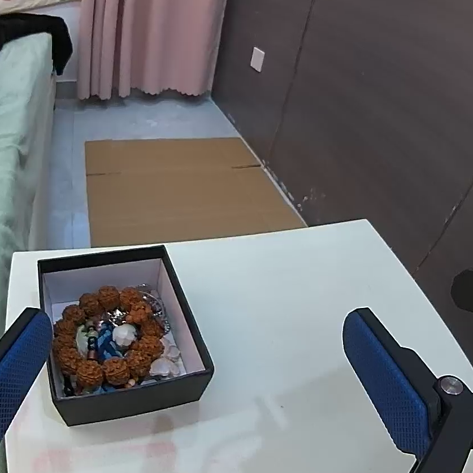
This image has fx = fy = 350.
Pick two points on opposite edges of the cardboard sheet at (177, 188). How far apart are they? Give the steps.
Physical span ~ 66.9 cm
Endpoints: (87, 194), (272, 182)
Span in the image = sqrt((272 - 87)**2 + (194 - 182)**2) = 185 px
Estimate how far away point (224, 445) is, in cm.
21.2
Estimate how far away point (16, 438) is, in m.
0.184
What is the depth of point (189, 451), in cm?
20.5
